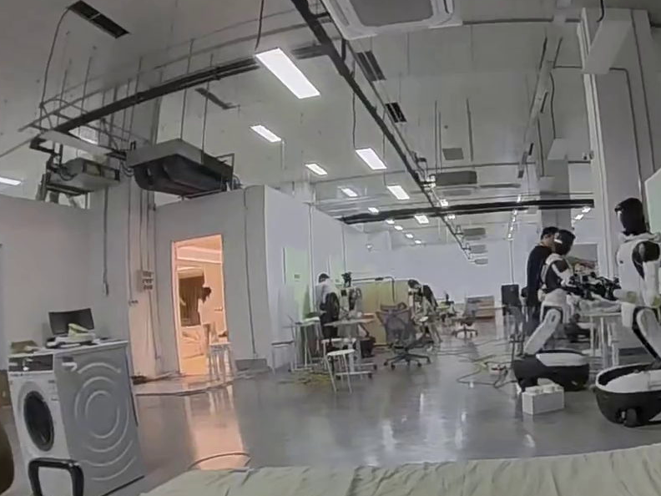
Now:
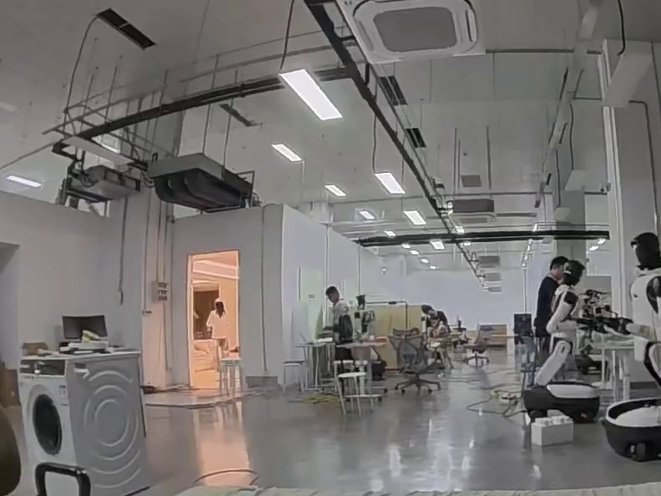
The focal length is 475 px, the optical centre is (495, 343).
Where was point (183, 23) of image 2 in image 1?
[155, 10]
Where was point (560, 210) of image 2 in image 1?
[544, 179]
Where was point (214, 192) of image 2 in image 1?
[195, 177]
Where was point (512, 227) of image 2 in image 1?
[496, 198]
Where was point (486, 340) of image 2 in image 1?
[474, 312]
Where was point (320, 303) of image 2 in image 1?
[306, 283]
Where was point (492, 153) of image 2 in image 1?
[473, 124]
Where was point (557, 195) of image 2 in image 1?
[541, 165]
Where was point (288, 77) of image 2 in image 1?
[263, 57]
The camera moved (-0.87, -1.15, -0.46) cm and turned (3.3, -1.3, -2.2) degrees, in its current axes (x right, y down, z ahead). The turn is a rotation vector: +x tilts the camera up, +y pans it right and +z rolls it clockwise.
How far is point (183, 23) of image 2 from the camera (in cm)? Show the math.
Match in image 1: (155, 10)
Lens distortion: too large to triangulate
Depth by eye: about 450.0 cm
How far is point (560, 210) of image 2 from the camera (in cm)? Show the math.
Match in image 1: (544, 179)
Lens distortion: too large to triangulate
Depth by eye: about 769.5 cm
